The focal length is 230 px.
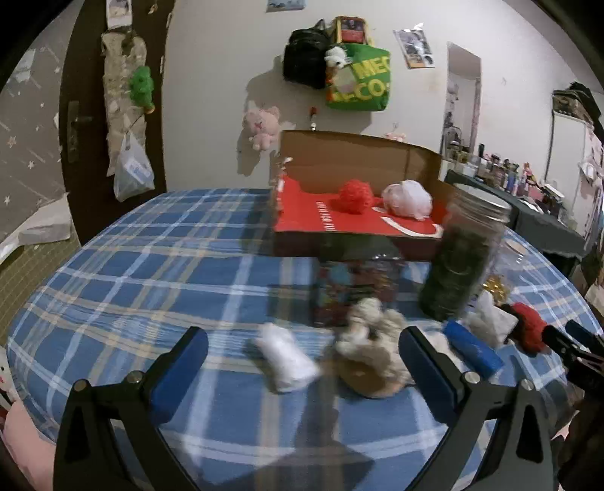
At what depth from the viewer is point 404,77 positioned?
0.918 metres

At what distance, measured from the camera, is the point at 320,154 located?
441 millimetres

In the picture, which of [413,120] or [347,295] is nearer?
[347,295]

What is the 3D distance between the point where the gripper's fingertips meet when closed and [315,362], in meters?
0.049

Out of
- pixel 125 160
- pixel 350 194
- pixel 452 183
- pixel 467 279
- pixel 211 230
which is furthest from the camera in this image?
pixel 452 183

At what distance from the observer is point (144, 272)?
228 millimetres

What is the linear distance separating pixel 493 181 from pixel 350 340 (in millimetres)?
1527

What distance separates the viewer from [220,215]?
37.2 cm

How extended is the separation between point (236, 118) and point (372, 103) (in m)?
0.751

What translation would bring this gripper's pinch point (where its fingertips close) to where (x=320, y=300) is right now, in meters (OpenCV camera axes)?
(0.014, -0.006, 0.043)

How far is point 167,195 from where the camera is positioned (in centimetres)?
47.9

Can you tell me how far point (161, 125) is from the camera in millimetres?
1069

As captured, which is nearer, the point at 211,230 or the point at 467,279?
the point at 467,279

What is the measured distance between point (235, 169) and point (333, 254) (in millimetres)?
1310

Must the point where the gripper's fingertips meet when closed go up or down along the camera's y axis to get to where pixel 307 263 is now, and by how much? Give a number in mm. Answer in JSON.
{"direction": "up", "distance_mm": 33}

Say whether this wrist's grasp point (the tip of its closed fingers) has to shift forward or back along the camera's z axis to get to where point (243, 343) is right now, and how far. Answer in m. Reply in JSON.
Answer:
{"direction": "forward", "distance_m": 0.037}

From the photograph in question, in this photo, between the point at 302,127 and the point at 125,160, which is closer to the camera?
the point at 125,160

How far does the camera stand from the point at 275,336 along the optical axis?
149 millimetres

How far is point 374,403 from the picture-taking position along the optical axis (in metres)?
0.130

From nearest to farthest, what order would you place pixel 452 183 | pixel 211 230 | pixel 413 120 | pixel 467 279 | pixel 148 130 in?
pixel 467 279 → pixel 211 230 → pixel 148 130 → pixel 413 120 → pixel 452 183

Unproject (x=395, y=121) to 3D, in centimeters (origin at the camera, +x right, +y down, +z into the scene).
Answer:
(53.4, -80.9, 108.5)

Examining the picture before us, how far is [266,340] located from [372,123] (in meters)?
1.339

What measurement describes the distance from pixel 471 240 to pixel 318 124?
122.5 centimetres

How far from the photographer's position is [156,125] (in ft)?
3.334

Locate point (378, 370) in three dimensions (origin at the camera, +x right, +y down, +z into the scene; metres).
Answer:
(0.050, 0.071, 0.134)

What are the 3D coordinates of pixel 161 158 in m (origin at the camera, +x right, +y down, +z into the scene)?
(-0.896, -0.654, 1.163)

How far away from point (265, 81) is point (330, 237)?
1.275 m
